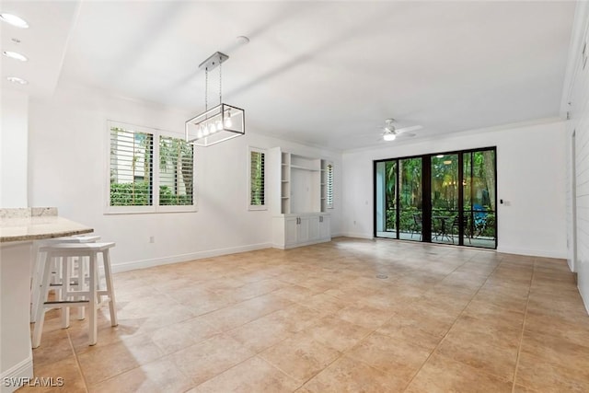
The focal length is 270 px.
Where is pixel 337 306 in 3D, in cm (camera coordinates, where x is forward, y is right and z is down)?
(295, 47, 121)

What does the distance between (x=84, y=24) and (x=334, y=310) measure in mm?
3768

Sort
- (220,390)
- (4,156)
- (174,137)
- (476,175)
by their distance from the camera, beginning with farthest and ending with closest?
1. (476,175)
2. (174,137)
3. (4,156)
4. (220,390)

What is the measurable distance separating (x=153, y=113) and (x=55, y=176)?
177 cm

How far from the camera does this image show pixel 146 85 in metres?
3.98

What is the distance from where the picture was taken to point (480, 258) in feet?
17.6

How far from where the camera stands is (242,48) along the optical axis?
3.00 m

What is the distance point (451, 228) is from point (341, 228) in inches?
127

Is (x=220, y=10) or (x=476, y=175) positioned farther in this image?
(x=476, y=175)

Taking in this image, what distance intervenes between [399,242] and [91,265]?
6940 millimetres

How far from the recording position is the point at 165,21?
2.55m

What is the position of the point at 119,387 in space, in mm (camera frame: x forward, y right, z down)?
(1652, -1080, 1174)

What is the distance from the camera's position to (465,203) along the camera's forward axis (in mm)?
6562

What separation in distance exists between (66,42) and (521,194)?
305 inches

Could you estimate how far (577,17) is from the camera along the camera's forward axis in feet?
8.13

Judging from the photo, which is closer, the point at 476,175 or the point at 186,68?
the point at 186,68

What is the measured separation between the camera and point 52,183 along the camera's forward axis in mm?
3820

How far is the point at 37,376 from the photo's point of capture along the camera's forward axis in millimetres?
1746

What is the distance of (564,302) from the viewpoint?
3033mm

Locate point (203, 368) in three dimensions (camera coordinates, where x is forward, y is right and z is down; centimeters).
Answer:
(185, -63, 119)

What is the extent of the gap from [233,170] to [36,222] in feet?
12.2

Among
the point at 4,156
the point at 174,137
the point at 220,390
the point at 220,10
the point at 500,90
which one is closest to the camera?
the point at 220,390

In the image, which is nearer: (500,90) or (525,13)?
(525,13)
